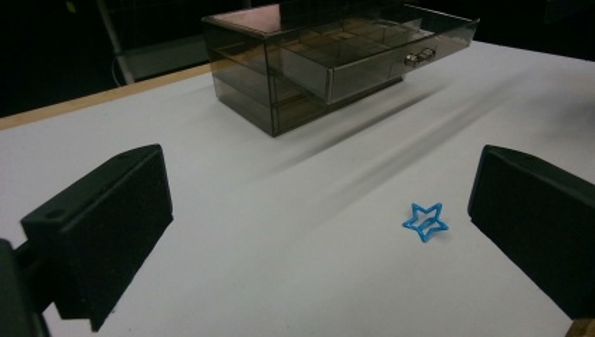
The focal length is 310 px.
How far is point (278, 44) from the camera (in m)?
0.285
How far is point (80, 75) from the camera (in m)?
1.508
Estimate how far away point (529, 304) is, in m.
0.183
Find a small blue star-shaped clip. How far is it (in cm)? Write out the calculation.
Position in the image: (432, 221)
Edge pixels: (405, 227), (439, 217)
Apparent span = sqrt((439 - 405)**2 + (227 - 217)**2) = 35 px
Actual span ~ 2.7 cm
Depth = focal length * actual span / apparent span = 310 * 2.7 / 35 = 23.9 cm
